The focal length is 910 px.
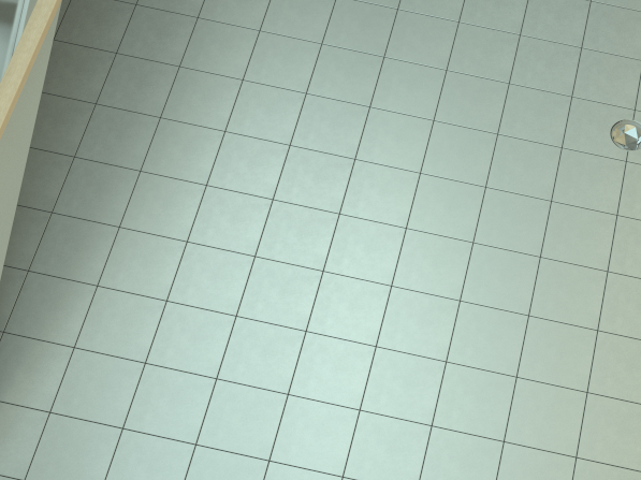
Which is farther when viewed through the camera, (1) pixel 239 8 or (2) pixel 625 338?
(1) pixel 239 8

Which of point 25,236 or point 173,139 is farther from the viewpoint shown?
point 173,139

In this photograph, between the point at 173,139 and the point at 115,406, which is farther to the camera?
the point at 173,139

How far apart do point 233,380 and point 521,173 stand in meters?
1.75

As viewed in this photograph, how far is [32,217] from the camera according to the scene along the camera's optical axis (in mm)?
4590

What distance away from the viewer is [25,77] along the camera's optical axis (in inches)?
153

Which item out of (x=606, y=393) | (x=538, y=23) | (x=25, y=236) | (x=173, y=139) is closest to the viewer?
(x=606, y=393)

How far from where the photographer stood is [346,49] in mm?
5137

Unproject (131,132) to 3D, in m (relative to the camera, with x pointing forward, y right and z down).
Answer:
(4.86, -0.90, -0.47)

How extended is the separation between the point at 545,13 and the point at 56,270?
2834 mm

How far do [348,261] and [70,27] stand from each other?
6.33ft

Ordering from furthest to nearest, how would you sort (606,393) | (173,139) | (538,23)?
(538,23) → (173,139) → (606,393)

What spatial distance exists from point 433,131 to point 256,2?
1.19 metres

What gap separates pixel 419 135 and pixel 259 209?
2.90 feet

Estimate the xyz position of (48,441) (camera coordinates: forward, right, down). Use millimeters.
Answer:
(3927, -1161, 840)

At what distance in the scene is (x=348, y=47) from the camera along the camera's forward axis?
16.9 feet

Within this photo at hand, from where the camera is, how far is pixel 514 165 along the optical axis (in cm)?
471

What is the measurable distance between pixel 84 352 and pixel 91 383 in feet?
0.52

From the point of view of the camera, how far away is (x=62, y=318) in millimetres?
4276

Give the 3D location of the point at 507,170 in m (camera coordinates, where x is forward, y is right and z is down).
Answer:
(4.69, 0.91, -0.33)

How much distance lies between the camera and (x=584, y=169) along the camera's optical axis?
4.69 m

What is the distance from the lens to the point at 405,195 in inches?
182

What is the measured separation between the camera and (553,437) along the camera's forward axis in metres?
3.87
